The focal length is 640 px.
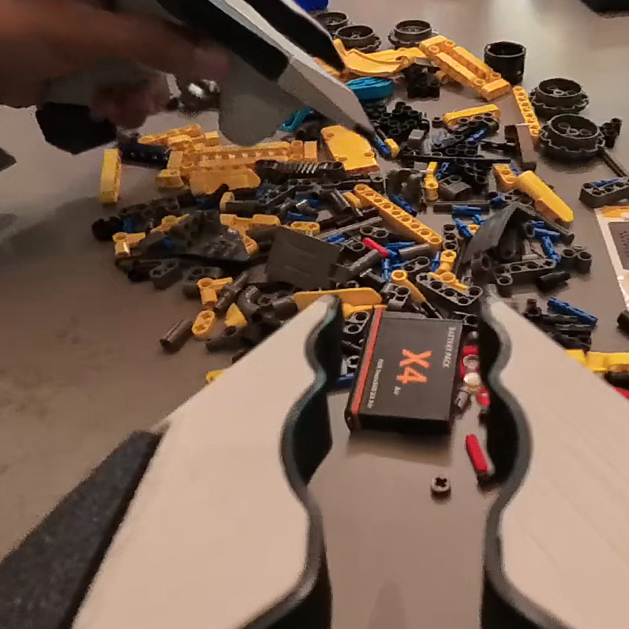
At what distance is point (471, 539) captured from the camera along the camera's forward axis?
20.4 cm

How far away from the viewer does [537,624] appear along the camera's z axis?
0.063 m

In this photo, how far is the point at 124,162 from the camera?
0.430m

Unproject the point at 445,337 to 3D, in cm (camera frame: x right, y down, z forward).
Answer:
(5.5, 1.1, 25.4)

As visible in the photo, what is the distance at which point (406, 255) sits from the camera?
315 mm

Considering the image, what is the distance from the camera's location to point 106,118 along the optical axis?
35.9 cm

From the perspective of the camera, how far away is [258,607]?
6.8 centimetres

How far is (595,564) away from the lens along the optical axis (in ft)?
0.222

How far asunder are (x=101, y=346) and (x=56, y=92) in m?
0.131

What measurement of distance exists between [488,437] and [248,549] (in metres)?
0.049

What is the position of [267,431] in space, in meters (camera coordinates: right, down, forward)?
(-0.006, 0.018, 0.096)

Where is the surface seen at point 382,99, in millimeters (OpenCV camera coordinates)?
(53, -149, 462)

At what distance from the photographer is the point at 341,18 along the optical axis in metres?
0.558

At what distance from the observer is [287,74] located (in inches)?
12.76
